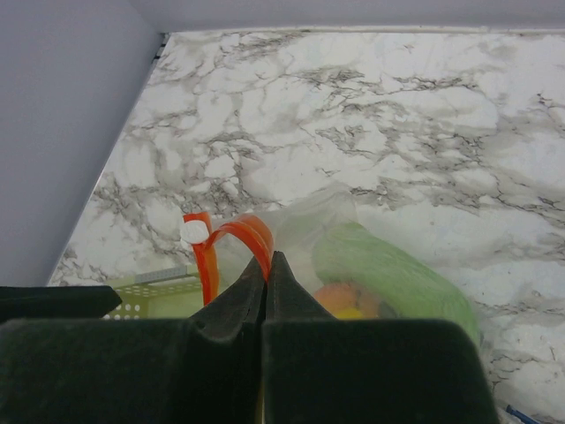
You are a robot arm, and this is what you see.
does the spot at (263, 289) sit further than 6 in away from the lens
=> nope
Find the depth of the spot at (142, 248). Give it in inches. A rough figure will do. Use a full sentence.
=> The spot at (142, 248) sits 22 in from the camera.
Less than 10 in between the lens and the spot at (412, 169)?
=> nope
